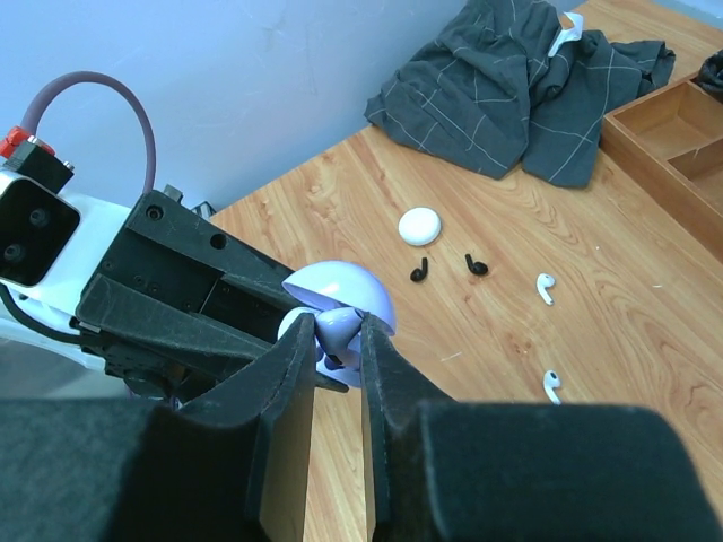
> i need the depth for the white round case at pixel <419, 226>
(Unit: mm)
512mm.
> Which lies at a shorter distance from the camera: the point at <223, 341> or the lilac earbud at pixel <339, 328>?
The lilac earbud at pixel <339, 328>.
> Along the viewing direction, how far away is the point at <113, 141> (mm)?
586mm.
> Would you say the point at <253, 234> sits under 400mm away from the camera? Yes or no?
No.
